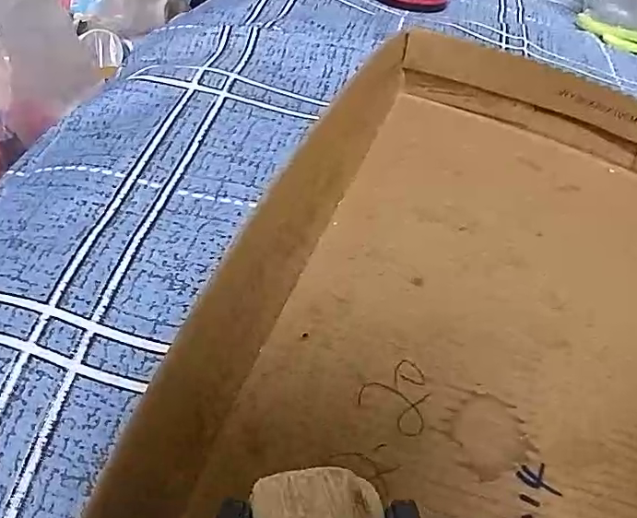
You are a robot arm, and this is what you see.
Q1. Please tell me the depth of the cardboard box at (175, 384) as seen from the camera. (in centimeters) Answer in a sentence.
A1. It's roughly 12.5 centimetres from the lens.

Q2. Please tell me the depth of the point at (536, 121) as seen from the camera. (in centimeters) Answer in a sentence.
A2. It's roughly 26.8 centimetres from the lens.

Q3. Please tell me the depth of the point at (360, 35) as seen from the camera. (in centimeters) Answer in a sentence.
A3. It's roughly 32.3 centimetres from the lens.

